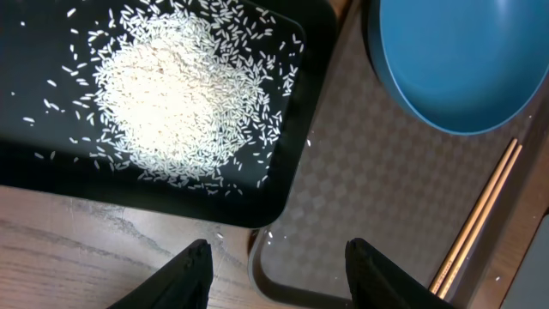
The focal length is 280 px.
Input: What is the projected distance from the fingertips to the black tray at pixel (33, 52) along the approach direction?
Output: ~13 cm
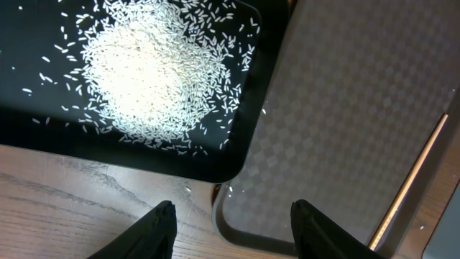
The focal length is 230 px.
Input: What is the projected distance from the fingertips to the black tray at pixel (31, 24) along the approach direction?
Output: ~14 cm
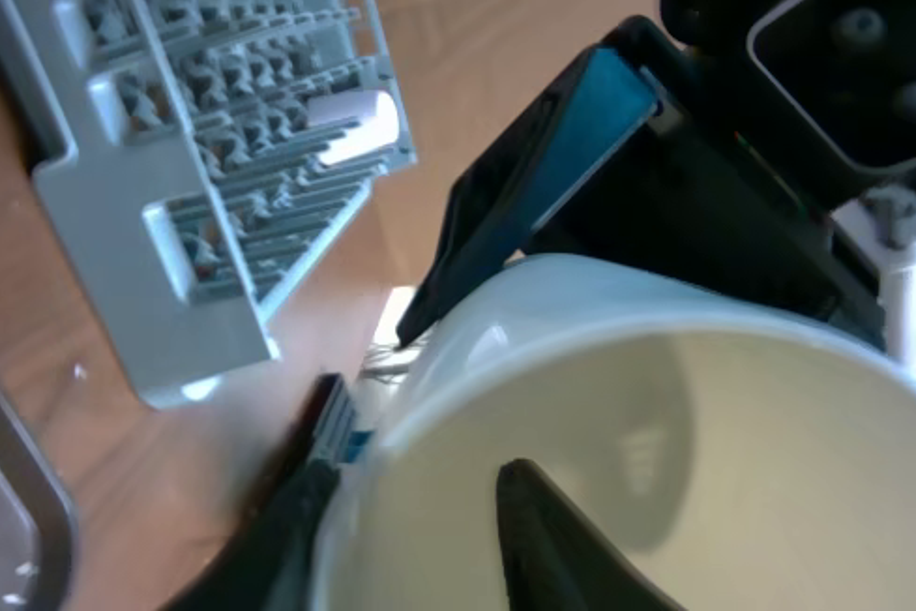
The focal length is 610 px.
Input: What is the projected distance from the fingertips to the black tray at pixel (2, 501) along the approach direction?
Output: ~14 cm
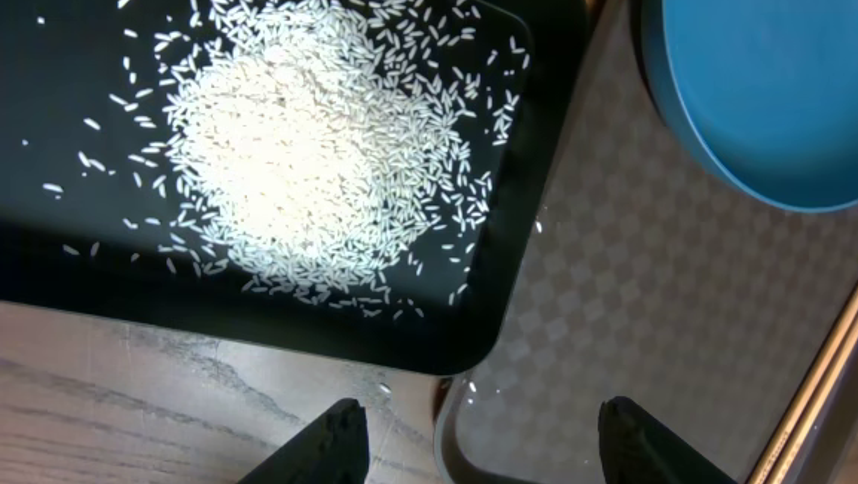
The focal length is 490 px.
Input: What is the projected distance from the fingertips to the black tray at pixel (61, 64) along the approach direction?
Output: ~14 cm
